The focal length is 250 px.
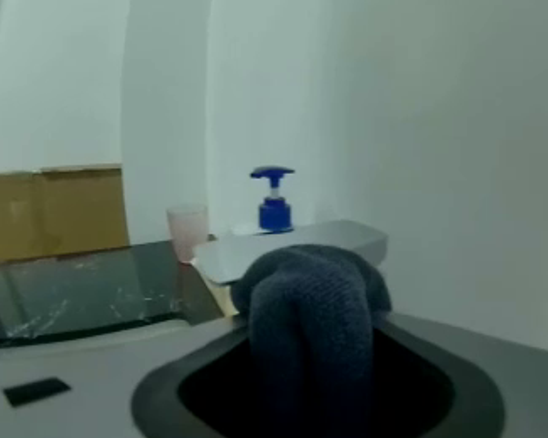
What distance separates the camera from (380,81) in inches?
7.00

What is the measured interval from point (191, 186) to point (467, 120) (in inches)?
24.09

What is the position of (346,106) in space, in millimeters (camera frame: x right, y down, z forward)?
(66, -105, 216)

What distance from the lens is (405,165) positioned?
0.570ft

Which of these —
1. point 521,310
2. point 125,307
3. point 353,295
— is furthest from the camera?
point 125,307

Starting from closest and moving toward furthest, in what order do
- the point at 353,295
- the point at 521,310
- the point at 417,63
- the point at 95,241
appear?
the point at 353,295 → the point at 521,310 → the point at 417,63 → the point at 95,241

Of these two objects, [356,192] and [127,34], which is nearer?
[356,192]

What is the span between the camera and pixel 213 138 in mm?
580

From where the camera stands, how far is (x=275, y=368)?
0.266 feet

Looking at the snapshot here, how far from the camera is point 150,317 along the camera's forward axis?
0.33 metres

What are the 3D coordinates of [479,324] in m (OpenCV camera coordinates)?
(0.138, 0.078, 0.138)

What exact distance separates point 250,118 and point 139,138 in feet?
1.05

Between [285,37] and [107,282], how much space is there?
472mm

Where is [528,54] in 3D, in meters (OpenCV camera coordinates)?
(0.138, -0.089, 0.081)

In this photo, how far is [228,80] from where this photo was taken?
1.524 feet

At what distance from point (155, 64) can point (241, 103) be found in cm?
29.4

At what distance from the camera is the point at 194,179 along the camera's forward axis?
0.64 meters

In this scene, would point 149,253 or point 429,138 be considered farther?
point 149,253

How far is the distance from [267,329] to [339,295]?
0.03m

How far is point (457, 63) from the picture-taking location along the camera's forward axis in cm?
12.0

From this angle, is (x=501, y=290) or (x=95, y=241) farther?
(x=95, y=241)

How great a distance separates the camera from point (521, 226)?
107 mm

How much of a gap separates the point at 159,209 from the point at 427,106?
0.61 meters
